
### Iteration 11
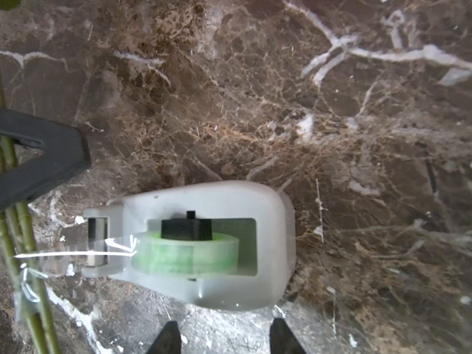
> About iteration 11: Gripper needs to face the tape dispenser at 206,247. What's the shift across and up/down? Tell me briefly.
8 mm to the left and 29 mm up should do it.

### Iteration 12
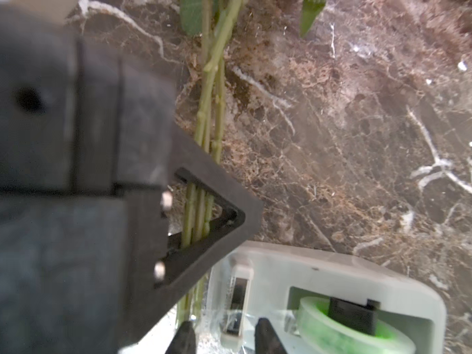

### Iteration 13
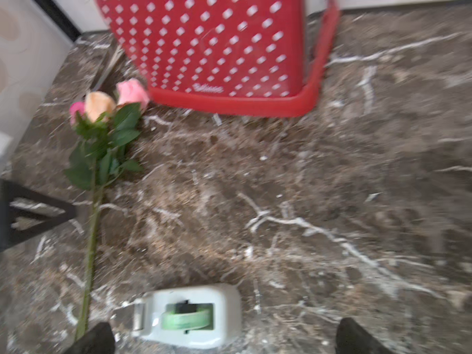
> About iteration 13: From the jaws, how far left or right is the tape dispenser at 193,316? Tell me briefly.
Close to 32 mm to the left.
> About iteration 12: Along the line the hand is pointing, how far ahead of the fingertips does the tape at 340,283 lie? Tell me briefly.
That'd be 24 mm.
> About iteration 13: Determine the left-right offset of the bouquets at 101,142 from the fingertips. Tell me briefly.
Something like 210 mm to the left.
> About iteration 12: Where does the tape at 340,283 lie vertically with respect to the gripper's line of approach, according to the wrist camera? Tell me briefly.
Looks like 3 mm up.
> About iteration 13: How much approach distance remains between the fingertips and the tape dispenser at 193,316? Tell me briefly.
Something like 90 mm.
